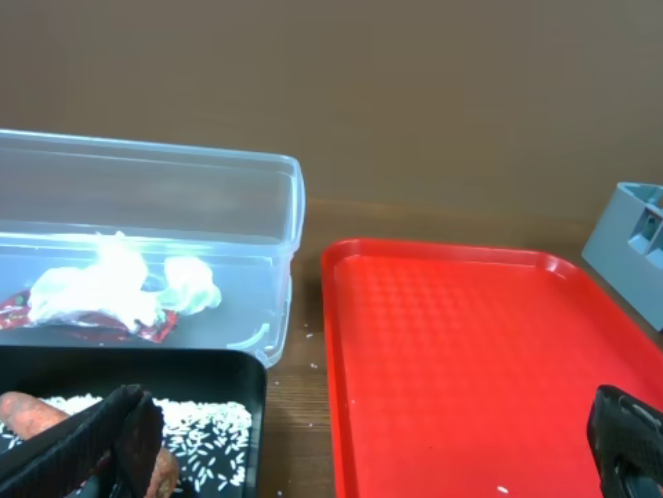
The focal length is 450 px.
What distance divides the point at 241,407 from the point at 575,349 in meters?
0.292

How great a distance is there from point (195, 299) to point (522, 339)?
0.283 meters

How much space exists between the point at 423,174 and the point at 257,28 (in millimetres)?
269

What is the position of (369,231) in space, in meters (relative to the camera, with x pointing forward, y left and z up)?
(0.543, -0.047, 0.021)

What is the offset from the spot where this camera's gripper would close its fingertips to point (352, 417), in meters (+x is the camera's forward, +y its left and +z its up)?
(0.208, -0.006, -0.080)

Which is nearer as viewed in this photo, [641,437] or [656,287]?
[641,437]

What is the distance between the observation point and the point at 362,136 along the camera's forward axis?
1.883ft

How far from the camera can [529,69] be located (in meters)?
0.536

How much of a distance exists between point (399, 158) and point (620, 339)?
13.22 inches

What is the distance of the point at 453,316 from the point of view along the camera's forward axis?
16.20 inches

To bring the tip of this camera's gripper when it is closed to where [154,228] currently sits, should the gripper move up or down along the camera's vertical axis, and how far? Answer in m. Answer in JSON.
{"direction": "up", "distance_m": 0.054}

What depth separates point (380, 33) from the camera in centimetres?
51.5

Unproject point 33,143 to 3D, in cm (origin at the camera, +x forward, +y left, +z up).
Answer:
(40.9, 25.4, 9.1)

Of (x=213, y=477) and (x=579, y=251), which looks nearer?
(x=213, y=477)

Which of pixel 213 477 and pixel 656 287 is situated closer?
pixel 213 477

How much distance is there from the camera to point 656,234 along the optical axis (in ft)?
1.426

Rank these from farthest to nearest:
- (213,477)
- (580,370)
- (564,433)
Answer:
(580,370) → (564,433) → (213,477)

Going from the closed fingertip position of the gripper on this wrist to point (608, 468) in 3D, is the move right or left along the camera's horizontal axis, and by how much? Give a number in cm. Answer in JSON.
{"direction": "right", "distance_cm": 4.6}

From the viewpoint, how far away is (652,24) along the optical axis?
0.511 meters

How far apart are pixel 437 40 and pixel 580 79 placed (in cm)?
19.8

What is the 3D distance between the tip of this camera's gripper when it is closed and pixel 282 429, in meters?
0.218

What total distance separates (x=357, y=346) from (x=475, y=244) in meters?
0.257

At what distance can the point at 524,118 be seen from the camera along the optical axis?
1.861 feet

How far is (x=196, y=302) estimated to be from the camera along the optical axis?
0.364 metres

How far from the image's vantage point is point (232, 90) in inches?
21.41

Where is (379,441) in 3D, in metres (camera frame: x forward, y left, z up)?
(0.287, -0.031, -0.125)

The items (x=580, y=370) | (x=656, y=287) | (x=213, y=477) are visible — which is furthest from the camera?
(x=656, y=287)
